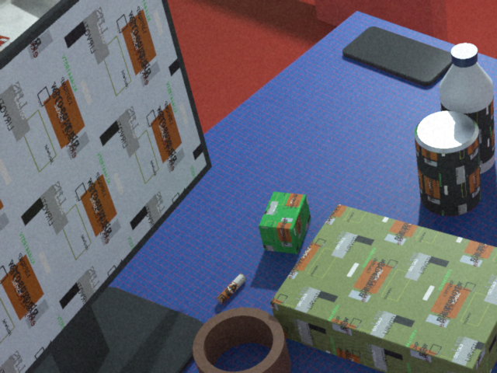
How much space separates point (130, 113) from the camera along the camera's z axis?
1111 mm

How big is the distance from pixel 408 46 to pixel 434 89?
10.2cm

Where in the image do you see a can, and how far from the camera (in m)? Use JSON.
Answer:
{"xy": [448, 163], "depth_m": 1.219}

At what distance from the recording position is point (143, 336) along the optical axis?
121.5 cm

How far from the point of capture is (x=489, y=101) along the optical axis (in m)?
1.263

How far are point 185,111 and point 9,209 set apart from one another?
0.898 feet

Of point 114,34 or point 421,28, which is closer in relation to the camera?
point 114,34

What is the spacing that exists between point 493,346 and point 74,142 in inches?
18.64

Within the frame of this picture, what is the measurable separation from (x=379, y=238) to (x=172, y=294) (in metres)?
0.260

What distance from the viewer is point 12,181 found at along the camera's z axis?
3.237ft

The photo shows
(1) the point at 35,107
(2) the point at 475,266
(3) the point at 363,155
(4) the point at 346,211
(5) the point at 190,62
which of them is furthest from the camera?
(5) the point at 190,62

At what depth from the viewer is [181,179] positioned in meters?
1.223

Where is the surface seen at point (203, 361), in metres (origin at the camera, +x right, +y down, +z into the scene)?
(-0.047, 0.186, 1.124)

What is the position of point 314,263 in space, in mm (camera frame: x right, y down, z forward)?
(73, 85, 1185)

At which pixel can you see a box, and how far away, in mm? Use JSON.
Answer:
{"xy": [285, 222], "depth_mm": 1263}

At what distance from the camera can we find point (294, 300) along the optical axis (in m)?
1.150

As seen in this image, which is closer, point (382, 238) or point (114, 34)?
point (114, 34)

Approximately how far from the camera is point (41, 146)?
3.308ft

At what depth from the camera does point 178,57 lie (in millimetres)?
1158
